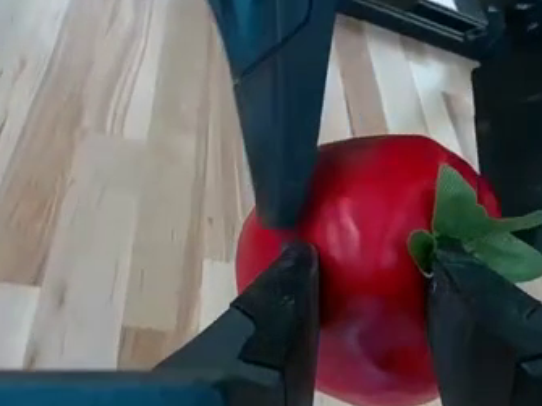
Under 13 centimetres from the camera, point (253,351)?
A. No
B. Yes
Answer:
B
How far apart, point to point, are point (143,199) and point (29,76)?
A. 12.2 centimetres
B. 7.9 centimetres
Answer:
A
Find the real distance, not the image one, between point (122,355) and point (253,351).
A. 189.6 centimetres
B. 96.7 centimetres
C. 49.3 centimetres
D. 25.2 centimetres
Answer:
D
